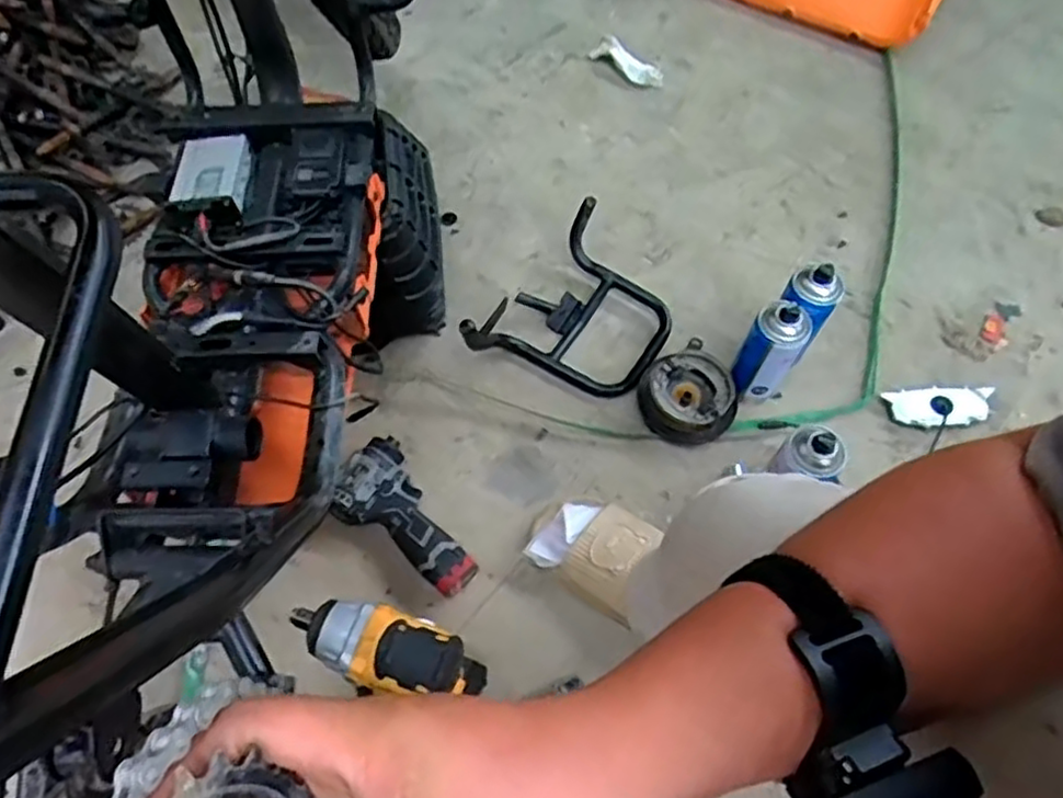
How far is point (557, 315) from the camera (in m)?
0.888
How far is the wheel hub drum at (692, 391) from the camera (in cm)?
95.3
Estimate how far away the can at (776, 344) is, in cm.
90.5
